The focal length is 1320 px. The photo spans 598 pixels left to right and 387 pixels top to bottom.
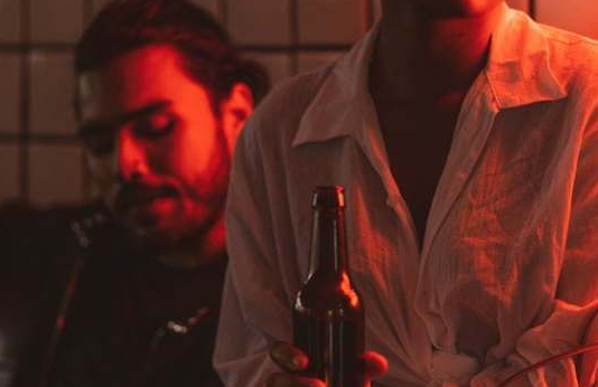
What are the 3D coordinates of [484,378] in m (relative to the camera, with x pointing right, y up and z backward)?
(0.26, -0.26, -1.89)

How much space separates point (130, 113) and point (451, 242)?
0.86 m

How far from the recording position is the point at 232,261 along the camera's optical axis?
2168mm

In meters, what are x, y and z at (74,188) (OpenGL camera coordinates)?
(-0.52, 0.01, -3.04)

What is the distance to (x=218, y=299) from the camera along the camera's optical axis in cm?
255

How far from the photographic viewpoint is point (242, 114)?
268 centimetres

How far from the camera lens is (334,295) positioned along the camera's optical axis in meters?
1.77

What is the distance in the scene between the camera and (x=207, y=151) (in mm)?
2613

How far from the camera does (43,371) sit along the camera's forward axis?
264cm

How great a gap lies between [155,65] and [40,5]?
574 millimetres

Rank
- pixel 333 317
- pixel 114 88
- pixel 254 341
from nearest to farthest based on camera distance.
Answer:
pixel 333 317
pixel 254 341
pixel 114 88

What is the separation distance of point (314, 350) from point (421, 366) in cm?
27

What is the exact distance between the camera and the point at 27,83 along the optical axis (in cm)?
306

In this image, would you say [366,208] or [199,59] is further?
[199,59]

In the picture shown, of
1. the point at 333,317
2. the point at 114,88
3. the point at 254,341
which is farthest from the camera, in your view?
the point at 114,88

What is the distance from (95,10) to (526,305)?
1450 millimetres

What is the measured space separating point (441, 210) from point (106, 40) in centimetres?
94

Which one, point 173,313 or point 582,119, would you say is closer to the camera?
point 582,119

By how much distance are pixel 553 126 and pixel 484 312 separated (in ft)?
0.96

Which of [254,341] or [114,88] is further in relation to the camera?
[114,88]

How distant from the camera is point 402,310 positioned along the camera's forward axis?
2.00 meters

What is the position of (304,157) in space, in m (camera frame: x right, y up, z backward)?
(0.01, 0.06, -2.13)

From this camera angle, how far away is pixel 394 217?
202 cm
